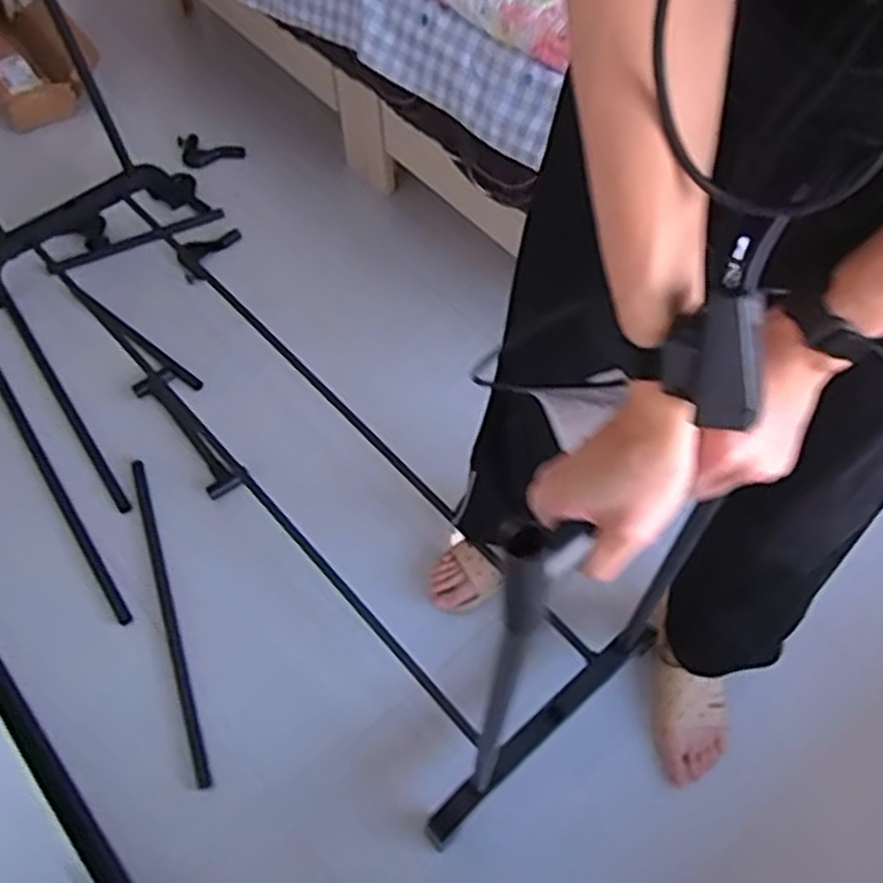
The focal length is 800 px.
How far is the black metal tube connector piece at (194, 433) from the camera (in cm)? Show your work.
Endpoints: (148, 373), (232, 489)
Actual size ≈ 26.0 cm
Size in the image = √((232 - 148)² + (489 - 373)²) = 143 px
Depth = focal length × actual size / size in the image = 800 × 26.0 / 143 = 145.5 cm
